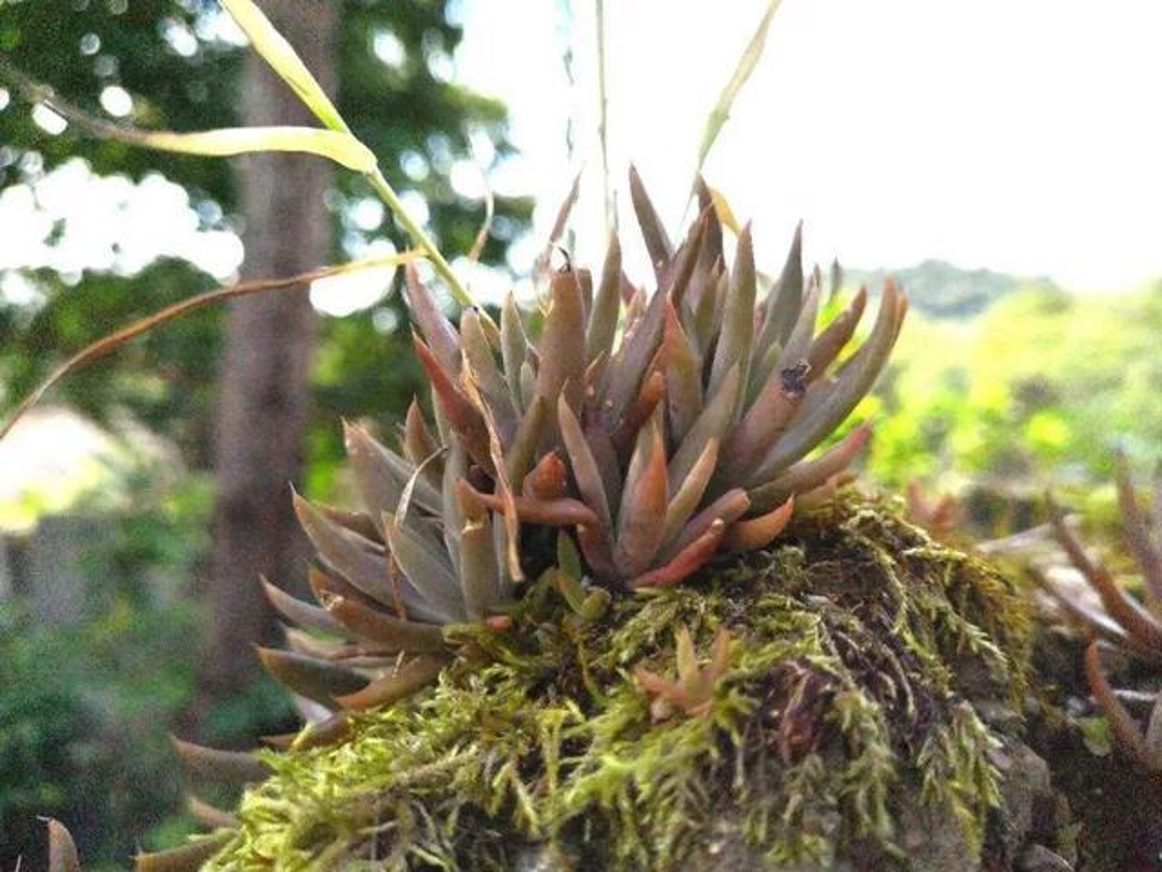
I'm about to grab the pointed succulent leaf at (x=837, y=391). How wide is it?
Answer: 0.7 cm.
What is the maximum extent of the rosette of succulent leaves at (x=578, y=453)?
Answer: 11.9 cm.
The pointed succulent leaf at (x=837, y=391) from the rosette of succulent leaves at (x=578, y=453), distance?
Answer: 4.9 cm.
